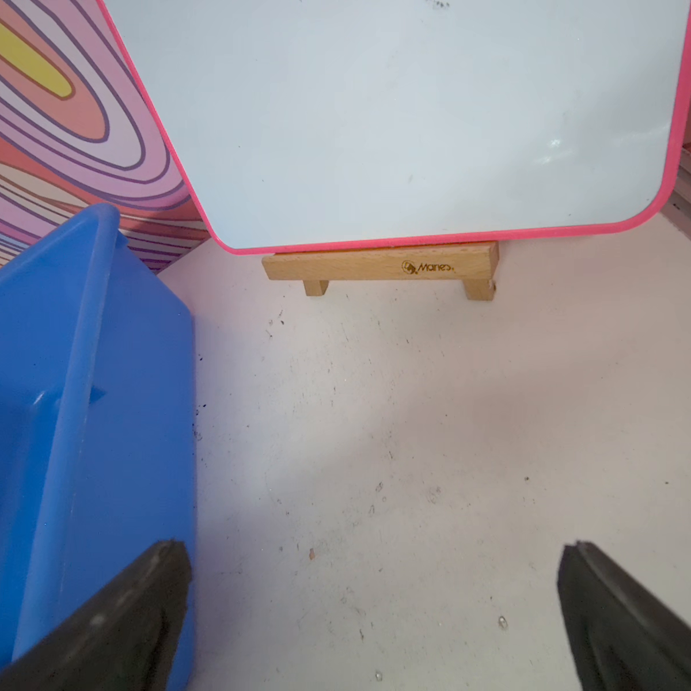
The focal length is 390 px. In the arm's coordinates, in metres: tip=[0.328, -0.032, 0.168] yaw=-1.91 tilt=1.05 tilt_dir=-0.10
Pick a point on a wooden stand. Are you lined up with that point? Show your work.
Wooden stand: at (466, 262)
Where the gripper would land if lowered vertically: (487, 581)
Gap right in the picture ≈ 0.018 m (measured parallel to the ground, though from here the point appears left of the landing spot)
Gap up in the picture ≈ 0.168 m
Picture right, in the arm's axes = (cos(yaw), sin(yaw)) = (cos(-1.91), sin(-1.91)) = (-0.333, -0.943)
Picture up, in the arm's axes = (-sin(yaw), cos(yaw)) = (0.943, -0.333)
Move = gap right × picture right + gap up × picture up = 0.018 × (-0.333, -0.943) + 0.168 × (0.943, -0.333) = (0.152, -0.073) m
New position = tip + move = (0.328, -0.032) + (0.152, -0.073) = (0.480, -0.105) m
Distance to move = √(0.152² + (-0.073)²) = 0.169 m
Lined up (within 0.02 m)? 0.169 ≥ 0.02, so no
